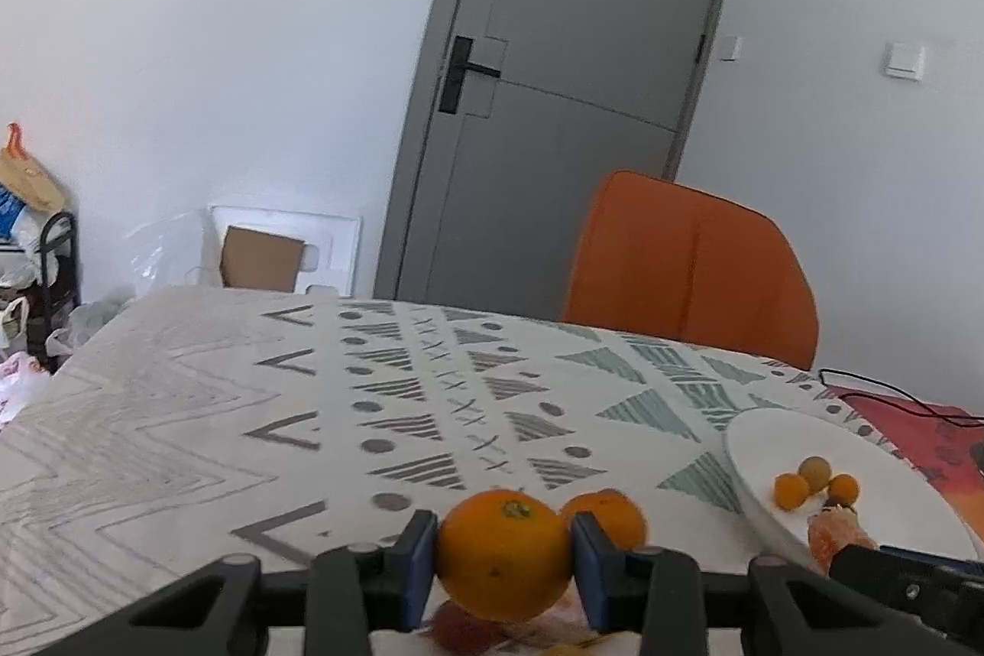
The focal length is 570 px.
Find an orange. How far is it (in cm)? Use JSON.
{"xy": [503, 547], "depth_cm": 13.0}
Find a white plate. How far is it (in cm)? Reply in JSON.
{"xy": [901, 512], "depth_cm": 33.7}
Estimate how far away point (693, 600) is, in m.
0.083
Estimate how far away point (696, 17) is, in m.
1.461
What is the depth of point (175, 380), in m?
0.307
